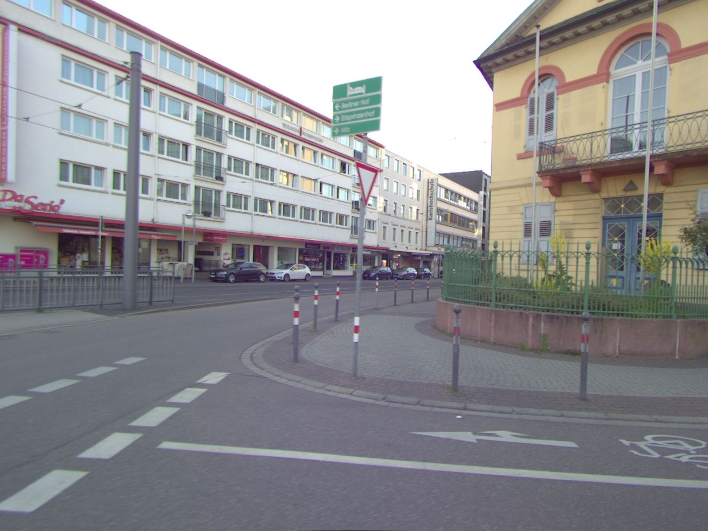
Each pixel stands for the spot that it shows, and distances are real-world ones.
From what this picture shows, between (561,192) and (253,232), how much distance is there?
85.1 feet

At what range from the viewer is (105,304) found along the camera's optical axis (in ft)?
37.0

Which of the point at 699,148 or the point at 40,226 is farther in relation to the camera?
the point at 40,226

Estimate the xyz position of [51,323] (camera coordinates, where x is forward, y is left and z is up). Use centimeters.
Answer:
(830, 576, -106)

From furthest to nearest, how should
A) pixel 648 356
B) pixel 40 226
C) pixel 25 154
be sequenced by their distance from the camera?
pixel 25 154, pixel 40 226, pixel 648 356

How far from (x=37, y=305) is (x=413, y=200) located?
57.3 metres

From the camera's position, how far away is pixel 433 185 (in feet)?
217

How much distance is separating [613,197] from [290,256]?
31.8 metres

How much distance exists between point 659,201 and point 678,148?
1626mm

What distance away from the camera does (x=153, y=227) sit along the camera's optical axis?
97.8 feet

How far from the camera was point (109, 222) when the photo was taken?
27.3 meters

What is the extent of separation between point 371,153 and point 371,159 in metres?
0.07

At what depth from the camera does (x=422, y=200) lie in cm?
6662

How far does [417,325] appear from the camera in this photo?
9595 millimetres

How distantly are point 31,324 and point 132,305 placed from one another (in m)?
3.14

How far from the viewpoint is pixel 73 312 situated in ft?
31.7

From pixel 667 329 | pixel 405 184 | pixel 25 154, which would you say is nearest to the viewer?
pixel 667 329

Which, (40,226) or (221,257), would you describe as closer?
(40,226)

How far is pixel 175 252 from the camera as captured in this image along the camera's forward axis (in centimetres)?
3370

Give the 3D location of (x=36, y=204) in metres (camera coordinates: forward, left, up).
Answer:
(22.47, 16.37, 3.04)

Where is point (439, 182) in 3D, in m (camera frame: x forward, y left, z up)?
(71.74, -14.00, 13.11)

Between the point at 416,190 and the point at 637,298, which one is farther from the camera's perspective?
the point at 416,190

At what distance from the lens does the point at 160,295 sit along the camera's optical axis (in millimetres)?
14963
